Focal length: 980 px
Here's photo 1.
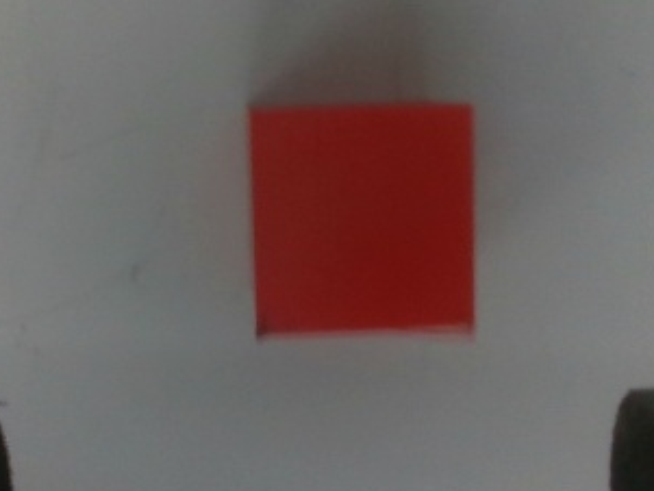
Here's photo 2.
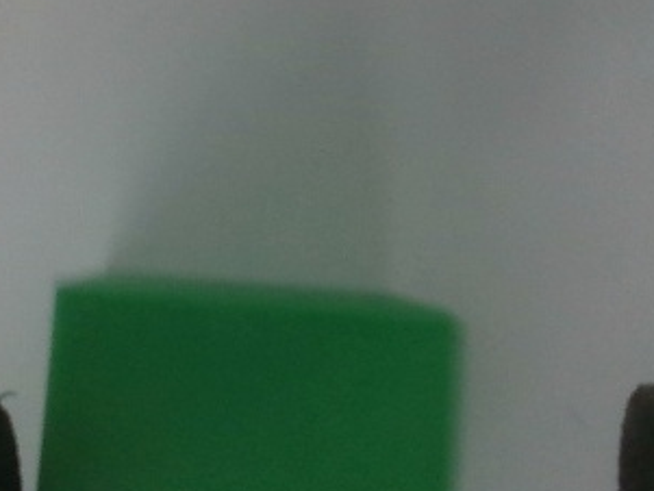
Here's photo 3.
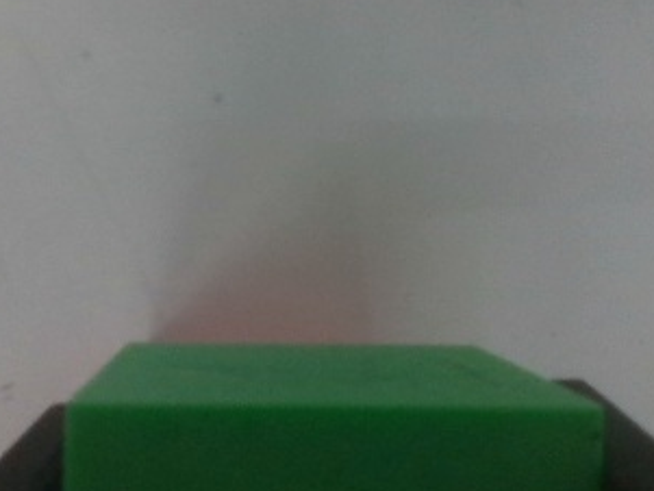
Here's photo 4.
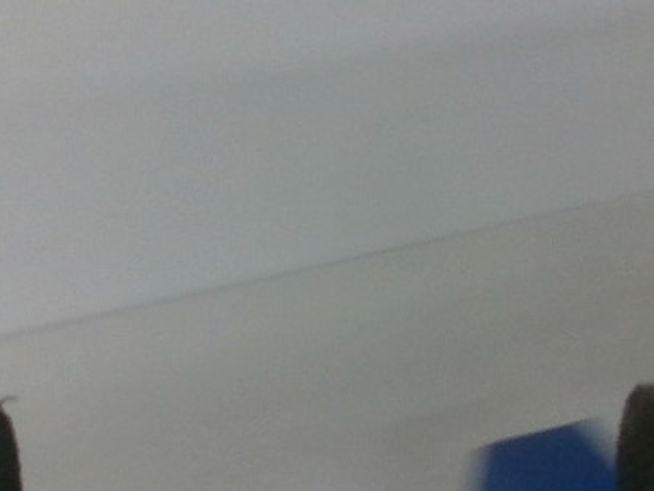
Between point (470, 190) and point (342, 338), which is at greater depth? point (470, 190)
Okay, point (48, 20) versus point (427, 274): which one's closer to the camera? point (48, 20)
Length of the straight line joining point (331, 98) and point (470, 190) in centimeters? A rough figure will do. 17 centimetres
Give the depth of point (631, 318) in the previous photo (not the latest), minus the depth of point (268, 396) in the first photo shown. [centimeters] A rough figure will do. -4 centimetres
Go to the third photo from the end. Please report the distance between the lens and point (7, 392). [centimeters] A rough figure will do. 18 centimetres
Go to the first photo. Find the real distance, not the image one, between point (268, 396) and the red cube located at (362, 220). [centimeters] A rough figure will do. 8 centimetres
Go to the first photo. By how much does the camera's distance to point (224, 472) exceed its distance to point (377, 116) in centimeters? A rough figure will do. 7 centimetres
